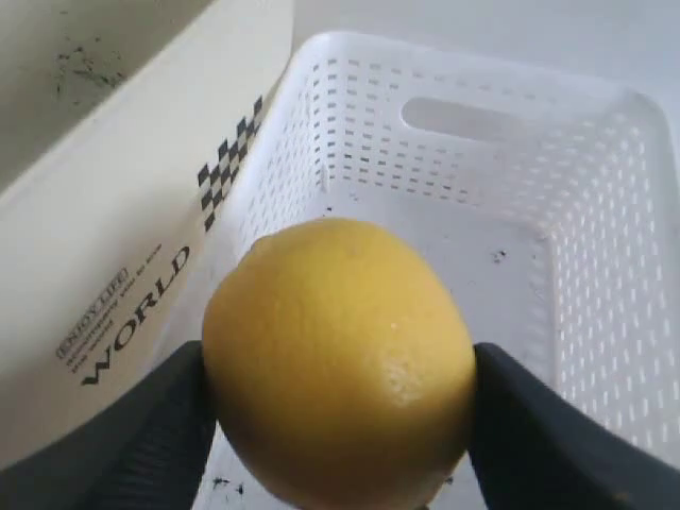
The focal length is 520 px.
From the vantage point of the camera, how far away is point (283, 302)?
9.5 cm

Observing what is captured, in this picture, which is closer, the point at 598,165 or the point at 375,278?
the point at 375,278

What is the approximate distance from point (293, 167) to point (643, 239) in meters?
0.14

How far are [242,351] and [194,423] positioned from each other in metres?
0.02

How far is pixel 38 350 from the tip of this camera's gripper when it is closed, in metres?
0.07

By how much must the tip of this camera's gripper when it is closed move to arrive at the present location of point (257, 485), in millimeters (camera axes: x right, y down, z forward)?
(-31, 60, 76)

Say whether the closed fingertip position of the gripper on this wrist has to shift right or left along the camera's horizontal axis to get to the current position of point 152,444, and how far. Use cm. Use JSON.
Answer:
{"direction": "left", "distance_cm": 3.0}

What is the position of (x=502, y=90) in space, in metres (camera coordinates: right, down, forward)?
(0.068, -0.060, 0.220)

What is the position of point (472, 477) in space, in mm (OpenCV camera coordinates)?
(51, 93, 201)

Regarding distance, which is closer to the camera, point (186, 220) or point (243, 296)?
point (243, 296)

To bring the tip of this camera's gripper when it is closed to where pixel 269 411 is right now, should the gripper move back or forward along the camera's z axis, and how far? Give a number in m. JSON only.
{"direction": "back", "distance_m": 0.028}

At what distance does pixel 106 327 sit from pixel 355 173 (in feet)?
0.51

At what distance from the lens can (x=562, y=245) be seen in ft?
0.83

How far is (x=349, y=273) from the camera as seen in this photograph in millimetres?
97

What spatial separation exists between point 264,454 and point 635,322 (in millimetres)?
139

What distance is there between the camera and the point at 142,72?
0.12 metres

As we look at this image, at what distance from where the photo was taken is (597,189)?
23.0 centimetres

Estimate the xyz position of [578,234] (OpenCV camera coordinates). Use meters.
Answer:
(0.109, 0.000, 0.240)

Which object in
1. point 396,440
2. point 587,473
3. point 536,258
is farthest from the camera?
point 536,258

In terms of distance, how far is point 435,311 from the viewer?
0.330 feet

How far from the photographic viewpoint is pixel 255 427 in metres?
0.09

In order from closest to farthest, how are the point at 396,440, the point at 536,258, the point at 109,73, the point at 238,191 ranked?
1. the point at 396,440
2. the point at 238,191
3. the point at 536,258
4. the point at 109,73

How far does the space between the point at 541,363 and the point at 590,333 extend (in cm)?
3.1

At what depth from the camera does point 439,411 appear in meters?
0.09

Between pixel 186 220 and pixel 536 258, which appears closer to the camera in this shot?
pixel 186 220

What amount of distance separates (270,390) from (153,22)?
0.24m

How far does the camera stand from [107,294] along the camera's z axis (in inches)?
5.66
